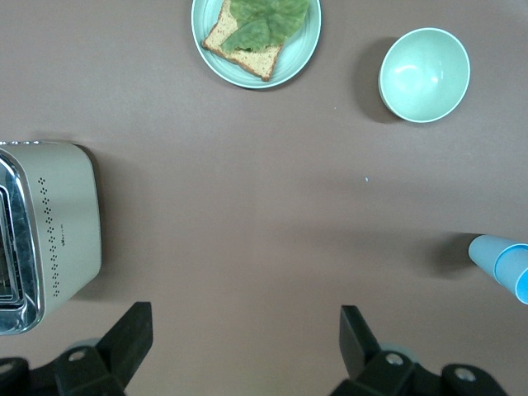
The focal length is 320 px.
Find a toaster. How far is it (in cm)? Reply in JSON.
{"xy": [50, 226], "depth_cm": 42.6}
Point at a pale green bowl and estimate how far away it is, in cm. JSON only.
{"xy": [424, 73], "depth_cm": 51.2}
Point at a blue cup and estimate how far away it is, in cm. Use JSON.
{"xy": [501, 256], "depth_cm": 49.7}
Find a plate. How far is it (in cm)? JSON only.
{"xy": [298, 51], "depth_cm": 50.9}
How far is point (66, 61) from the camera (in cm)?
52.0
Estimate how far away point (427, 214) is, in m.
0.57
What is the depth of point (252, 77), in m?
0.52
